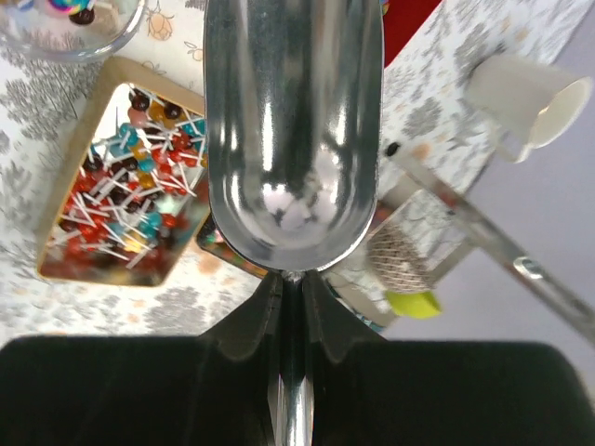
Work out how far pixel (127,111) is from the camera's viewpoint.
~29.9 centimetres
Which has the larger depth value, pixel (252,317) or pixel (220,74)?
pixel (220,74)
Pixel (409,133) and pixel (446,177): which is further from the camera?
pixel (446,177)
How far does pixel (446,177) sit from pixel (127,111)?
~48.5 centimetres
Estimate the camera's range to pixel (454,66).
~44.4 centimetres
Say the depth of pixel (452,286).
~73.3 centimetres
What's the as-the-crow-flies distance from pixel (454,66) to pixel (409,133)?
~9.3 centimetres
